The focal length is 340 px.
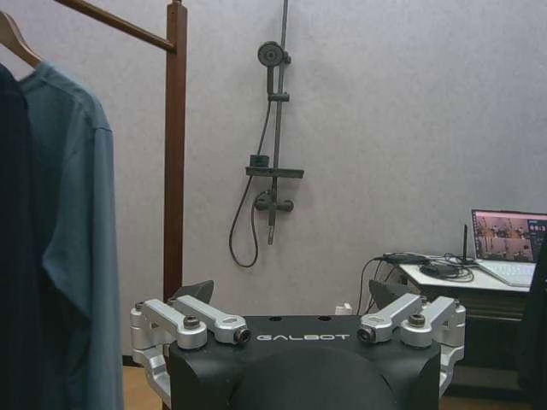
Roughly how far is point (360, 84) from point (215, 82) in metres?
0.716

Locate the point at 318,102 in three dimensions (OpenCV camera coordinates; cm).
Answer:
(21.5, -53.4, 165.8)

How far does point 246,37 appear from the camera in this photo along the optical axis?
165.1 cm

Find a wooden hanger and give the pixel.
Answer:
(18, 38)

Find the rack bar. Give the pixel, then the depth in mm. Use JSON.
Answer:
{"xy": [120, 24], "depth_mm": 704}

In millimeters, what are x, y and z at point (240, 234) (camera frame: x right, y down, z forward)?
(-177, 127, 1742)

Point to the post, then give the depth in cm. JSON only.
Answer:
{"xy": [175, 145], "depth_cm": 86.7}

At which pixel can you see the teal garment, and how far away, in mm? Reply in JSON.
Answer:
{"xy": [77, 239], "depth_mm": 457}

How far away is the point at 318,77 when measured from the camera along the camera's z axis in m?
1.647

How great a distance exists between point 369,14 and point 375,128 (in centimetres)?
54.2

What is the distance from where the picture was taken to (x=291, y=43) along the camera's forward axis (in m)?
1.640

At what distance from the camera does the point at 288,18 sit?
1.633 m

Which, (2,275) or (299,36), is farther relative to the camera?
(299,36)

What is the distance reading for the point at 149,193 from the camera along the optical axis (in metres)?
1.757

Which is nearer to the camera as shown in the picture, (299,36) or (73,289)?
(73,289)

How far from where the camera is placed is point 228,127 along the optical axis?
169.7cm

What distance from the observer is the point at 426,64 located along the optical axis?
1607 mm

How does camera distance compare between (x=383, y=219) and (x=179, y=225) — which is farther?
(x=383, y=219)

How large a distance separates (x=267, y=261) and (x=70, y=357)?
129.1 cm

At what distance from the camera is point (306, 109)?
166.5cm

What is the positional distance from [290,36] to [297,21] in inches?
2.97
